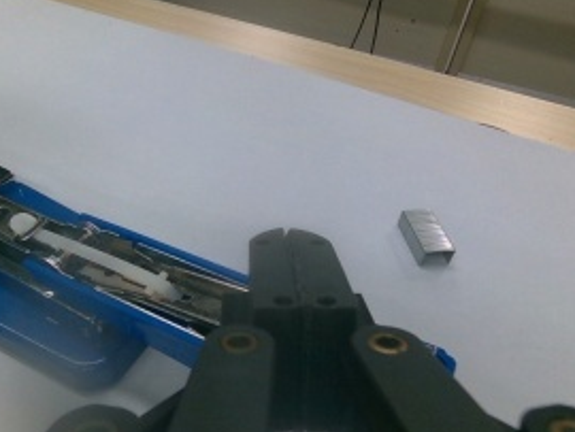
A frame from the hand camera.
The small grey block at pixel (426, 239) is roughly 0.014 m across.
